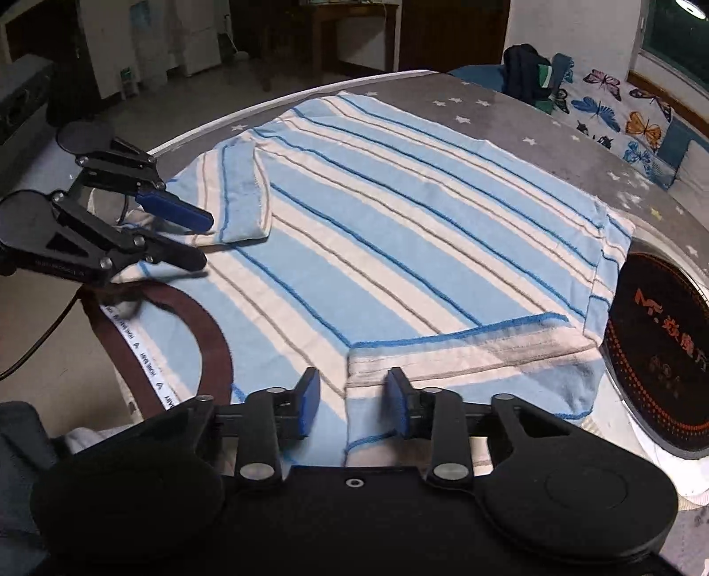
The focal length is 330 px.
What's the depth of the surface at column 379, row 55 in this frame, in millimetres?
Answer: 2252 millimetres
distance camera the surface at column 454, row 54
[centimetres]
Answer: 201.0 centimetres
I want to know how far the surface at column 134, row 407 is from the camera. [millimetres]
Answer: 167 millimetres
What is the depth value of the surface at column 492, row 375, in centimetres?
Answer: 16.3 centimetres
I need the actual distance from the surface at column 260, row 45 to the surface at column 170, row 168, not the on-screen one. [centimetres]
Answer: 266.9 centimetres
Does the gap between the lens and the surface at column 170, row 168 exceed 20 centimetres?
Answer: yes
